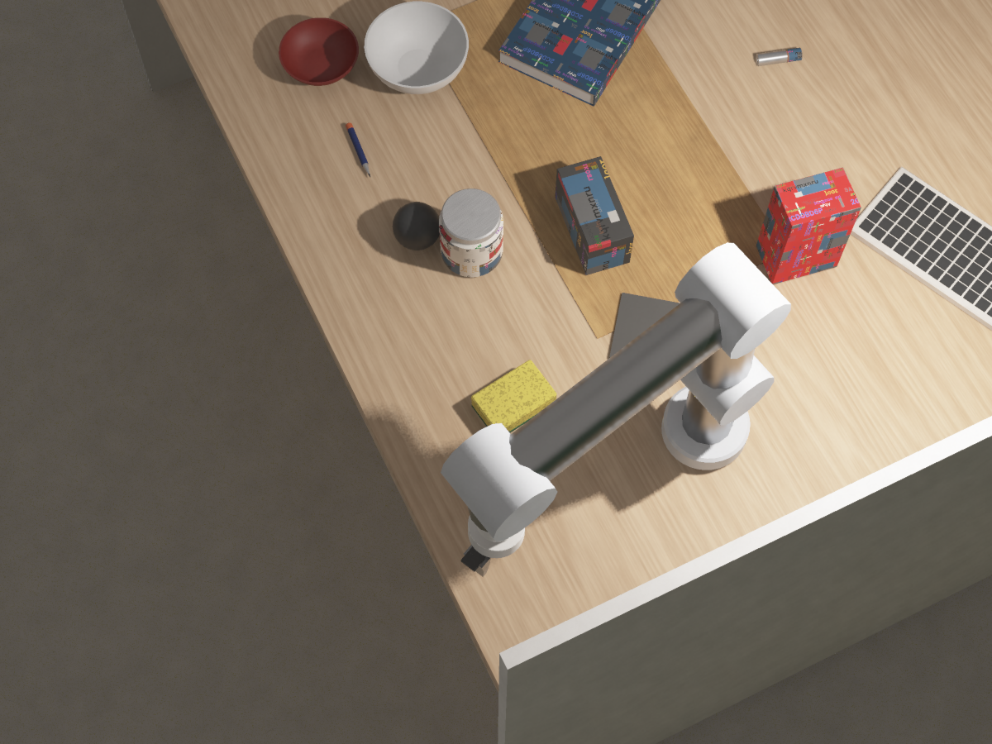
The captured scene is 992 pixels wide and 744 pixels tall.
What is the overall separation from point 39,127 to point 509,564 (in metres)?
1.661

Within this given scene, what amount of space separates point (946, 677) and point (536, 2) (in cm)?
134.4

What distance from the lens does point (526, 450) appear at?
5.631 ft

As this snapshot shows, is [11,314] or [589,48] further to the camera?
[11,314]

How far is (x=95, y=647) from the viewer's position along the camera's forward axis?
281.5 centimetres

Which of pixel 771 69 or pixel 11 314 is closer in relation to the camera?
pixel 771 69

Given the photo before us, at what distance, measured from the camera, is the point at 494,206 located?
2.166 meters

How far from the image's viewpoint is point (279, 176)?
230.7 cm

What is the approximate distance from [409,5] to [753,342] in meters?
0.871

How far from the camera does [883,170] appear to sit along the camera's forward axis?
2.313 metres

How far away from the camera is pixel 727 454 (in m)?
2.099

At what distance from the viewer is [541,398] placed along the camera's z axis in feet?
7.004

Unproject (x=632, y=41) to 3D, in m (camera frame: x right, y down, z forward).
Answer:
(0.200, -0.483, 2.388)

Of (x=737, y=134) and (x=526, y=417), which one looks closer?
(x=526, y=417)

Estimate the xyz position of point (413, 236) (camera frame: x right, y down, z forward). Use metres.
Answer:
(-0.111, -0.183, 2.208)

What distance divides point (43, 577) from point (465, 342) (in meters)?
1.082

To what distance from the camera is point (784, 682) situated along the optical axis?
2793 millimetres
